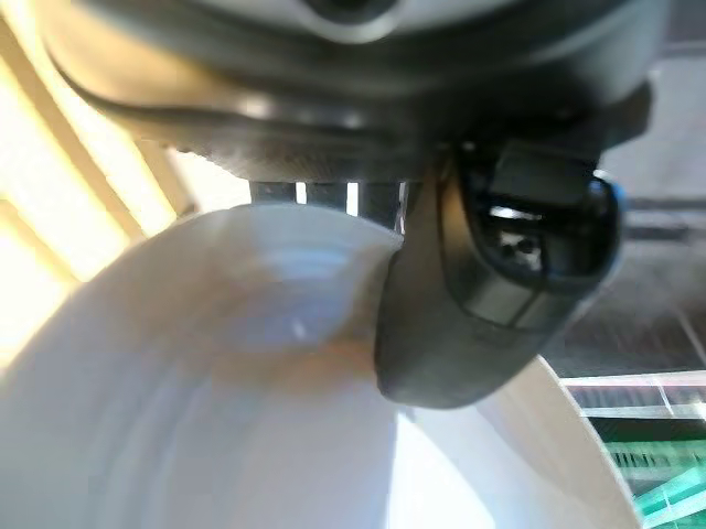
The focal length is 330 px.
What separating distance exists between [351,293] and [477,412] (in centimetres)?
6.5

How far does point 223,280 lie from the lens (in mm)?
93

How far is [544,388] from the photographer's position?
0.110 metres

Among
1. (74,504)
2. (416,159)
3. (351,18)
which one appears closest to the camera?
(351,18)

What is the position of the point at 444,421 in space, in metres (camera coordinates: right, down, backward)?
(0.028, 0.053, -0.124)

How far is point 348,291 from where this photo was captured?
0.111 metres

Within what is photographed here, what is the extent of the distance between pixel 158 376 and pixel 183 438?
0.025 meters

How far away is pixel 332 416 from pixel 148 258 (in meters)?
0.080

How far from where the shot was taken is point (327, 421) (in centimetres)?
11.6

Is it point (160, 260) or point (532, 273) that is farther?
point (160, 260)

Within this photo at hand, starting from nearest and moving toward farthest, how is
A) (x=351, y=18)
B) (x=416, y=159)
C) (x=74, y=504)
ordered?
1. (x=351, y=18)
2. (x=416, y=159)
3. (x=74, y=504)

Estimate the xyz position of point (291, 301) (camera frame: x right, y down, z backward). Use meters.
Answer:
(-0.027, 0.008, -0.120)

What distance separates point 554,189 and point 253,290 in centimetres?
8.9

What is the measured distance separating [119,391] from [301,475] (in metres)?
0.058

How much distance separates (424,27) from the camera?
1.56 inches

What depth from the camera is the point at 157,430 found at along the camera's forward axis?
119 mm

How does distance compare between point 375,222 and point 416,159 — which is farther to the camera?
point 375,222

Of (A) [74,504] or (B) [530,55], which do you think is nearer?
(B) [530,55]

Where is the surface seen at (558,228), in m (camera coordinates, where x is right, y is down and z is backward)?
(0.027, -0.007, -0.047)

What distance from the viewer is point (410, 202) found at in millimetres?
77

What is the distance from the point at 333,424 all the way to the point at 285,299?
0.046 metres

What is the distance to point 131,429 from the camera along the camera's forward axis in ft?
0.373

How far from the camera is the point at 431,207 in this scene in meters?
0.051
